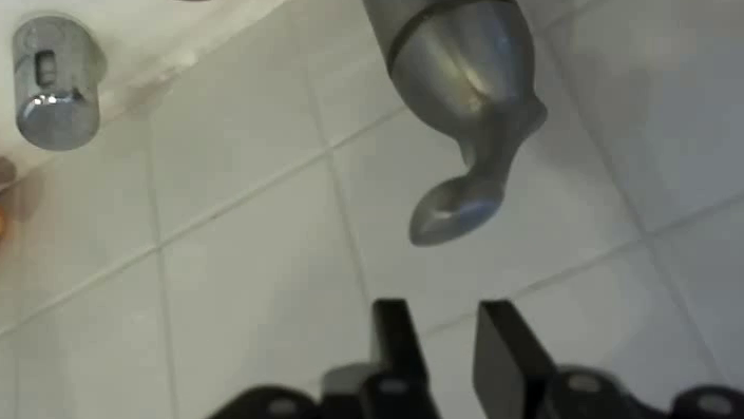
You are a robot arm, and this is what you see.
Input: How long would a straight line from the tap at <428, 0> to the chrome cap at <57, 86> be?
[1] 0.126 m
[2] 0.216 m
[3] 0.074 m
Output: [2]
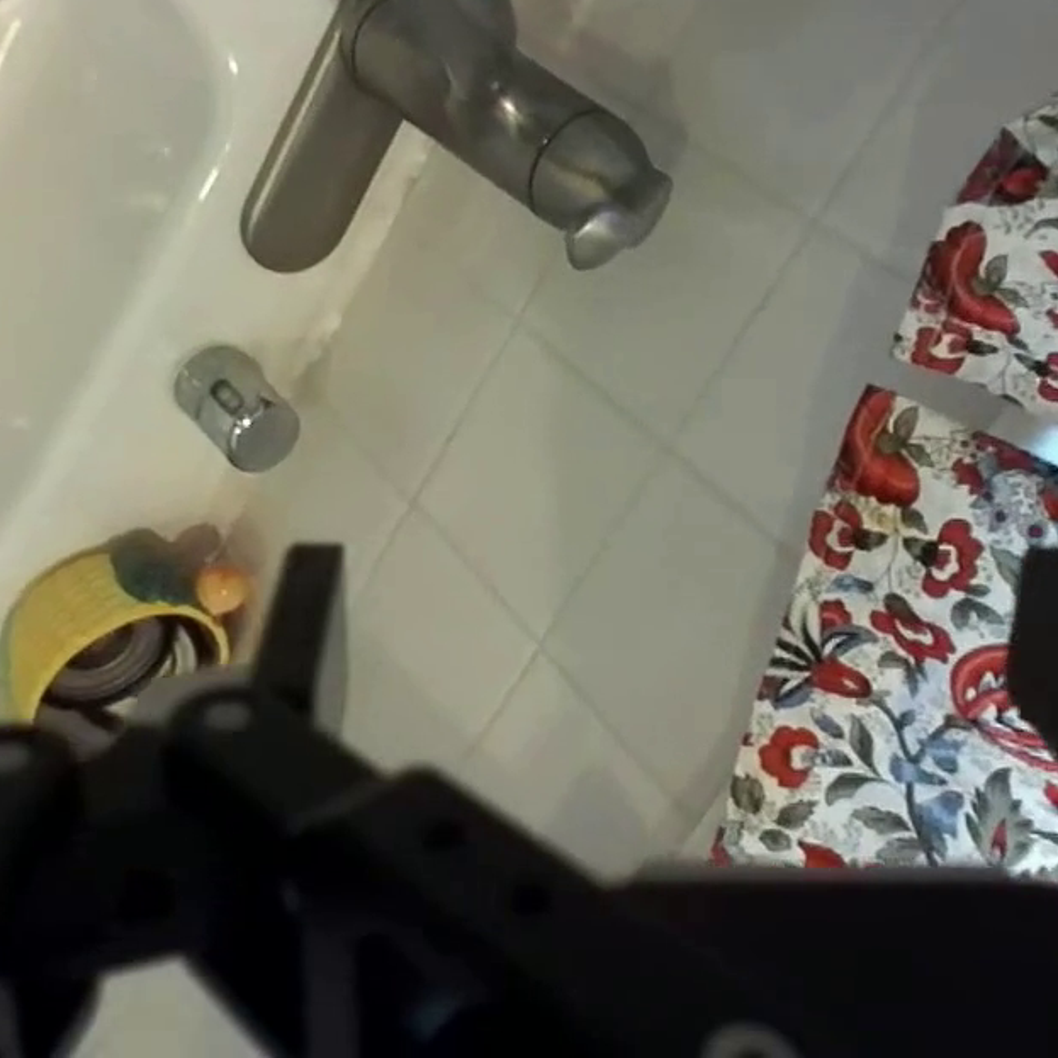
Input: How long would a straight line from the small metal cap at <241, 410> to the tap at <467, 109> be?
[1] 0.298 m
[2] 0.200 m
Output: [2]
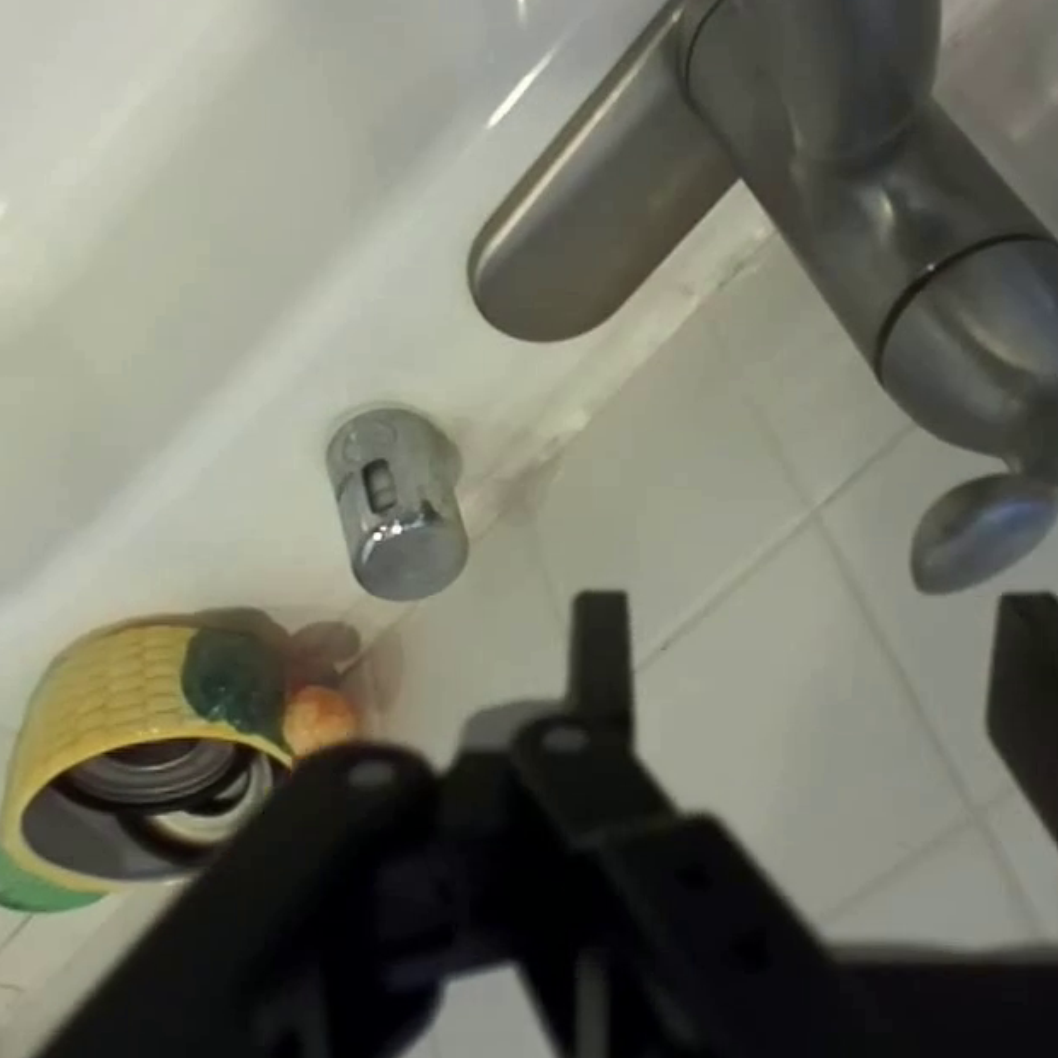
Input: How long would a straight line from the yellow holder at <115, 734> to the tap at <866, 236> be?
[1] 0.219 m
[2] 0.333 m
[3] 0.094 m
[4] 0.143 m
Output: [2]
